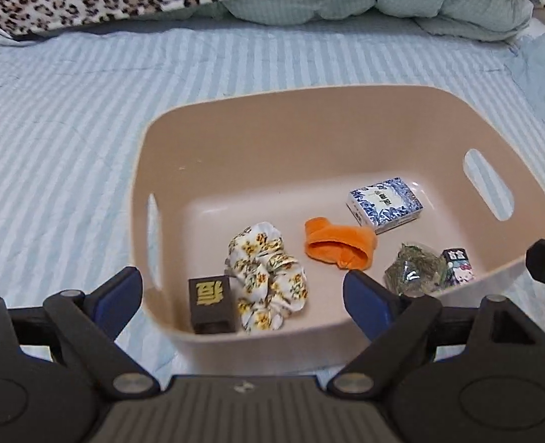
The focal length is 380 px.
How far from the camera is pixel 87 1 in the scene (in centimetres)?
53.0

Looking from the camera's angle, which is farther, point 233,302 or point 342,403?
point 233,302

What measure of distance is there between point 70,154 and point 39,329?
36.8 cm

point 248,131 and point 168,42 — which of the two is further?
point 168,42

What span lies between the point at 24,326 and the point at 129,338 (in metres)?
0.207

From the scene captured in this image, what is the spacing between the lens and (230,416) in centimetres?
5.5

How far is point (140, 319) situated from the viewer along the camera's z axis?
28.4 cm

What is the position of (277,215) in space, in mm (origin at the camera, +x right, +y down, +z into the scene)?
(5, -6, 364)

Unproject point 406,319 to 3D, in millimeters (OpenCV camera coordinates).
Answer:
(34, 25, 90)

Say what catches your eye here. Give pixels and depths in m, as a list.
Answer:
- white scrunchie (269, 278): 0.292 m
- dark box (211, 302): 0.274 m
- beige plastic tub (344, 106): 0.324 m
- orange cloth (338, 245): 0.328 m
- blue-and-white patterned box (385, 203): 0.352 m

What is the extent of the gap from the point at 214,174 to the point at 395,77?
0.357 meters

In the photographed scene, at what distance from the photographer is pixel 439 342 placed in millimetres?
93

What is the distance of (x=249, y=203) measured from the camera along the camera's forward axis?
36.9 centimetres

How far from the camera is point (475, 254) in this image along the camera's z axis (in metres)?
0.325

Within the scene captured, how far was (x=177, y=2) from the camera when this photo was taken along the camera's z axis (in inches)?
21.94

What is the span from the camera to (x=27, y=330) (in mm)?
83

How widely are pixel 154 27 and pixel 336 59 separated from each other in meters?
0.328

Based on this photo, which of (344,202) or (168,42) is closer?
(344,202)
